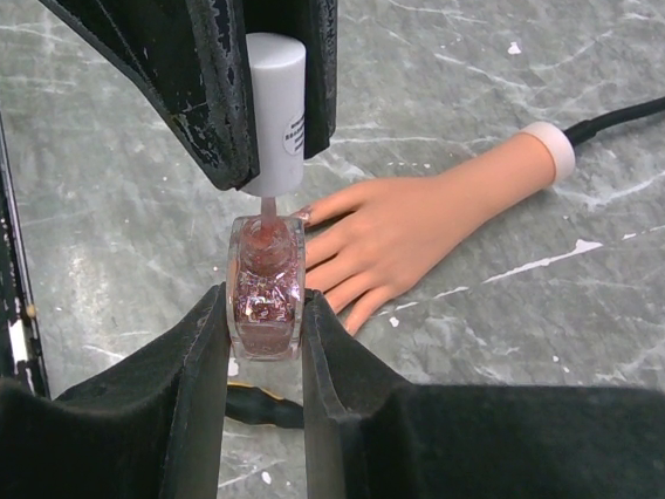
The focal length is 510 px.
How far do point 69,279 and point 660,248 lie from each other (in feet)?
1.505

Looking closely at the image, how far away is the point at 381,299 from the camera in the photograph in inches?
14.69

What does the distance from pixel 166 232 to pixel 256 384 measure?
0.439ft

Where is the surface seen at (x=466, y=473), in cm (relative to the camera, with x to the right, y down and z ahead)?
(0.8, 1.3, 3.0)

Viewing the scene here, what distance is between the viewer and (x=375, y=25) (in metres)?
0.440

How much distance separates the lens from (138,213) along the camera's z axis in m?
0.384

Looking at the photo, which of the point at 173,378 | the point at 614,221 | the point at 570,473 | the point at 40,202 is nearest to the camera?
the point at 570,473

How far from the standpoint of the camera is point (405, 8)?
1.463ft

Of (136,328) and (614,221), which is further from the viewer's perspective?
(614,221)

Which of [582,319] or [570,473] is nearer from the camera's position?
[570,473]

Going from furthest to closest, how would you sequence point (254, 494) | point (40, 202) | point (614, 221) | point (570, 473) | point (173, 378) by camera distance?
point (614, 221)
point (40, 202)
point (254, 494)
point (173, 378)
point (570, 473)

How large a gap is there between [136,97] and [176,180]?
8.2cm

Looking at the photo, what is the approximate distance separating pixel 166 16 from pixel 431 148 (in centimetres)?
35.3

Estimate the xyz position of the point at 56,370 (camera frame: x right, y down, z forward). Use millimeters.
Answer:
(-200, 88, 353)

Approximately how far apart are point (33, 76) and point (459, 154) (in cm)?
36.0

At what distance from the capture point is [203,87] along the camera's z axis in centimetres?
8.8

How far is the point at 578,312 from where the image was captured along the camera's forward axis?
40.2 cm

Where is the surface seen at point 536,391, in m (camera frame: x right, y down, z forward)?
(0.013, 0.009, 0.034)

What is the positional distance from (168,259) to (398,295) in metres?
0.175

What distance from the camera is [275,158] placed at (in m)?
0.103

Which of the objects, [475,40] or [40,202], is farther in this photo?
[475,40]

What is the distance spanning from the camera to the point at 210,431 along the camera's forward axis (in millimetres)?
102

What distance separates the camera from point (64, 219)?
377 millimetres
